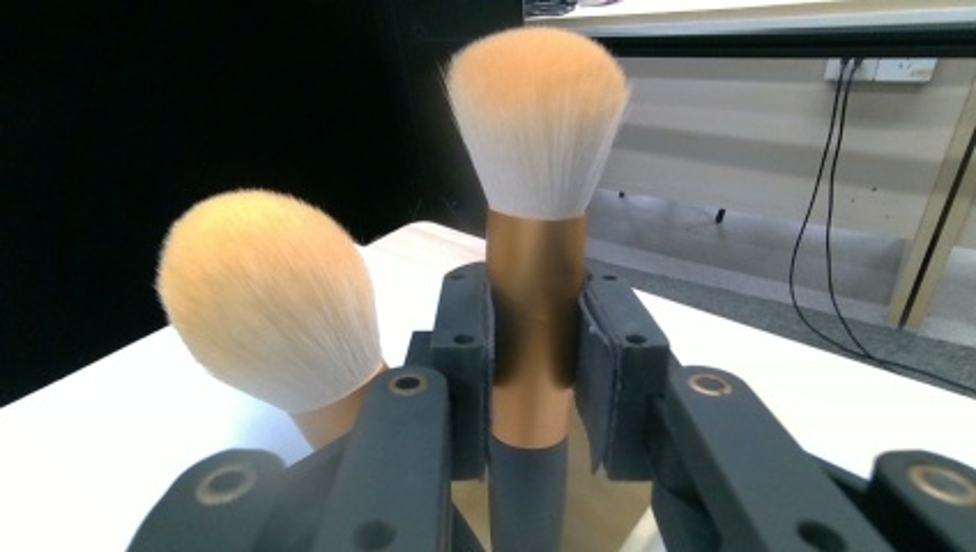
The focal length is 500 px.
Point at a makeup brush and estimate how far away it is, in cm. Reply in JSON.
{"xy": [263, 281], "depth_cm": 10.1}
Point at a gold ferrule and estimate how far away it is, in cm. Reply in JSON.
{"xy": [537, 274], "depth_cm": 7.9}
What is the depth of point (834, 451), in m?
0.26
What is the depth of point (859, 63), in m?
1.00
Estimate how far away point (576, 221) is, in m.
0.08
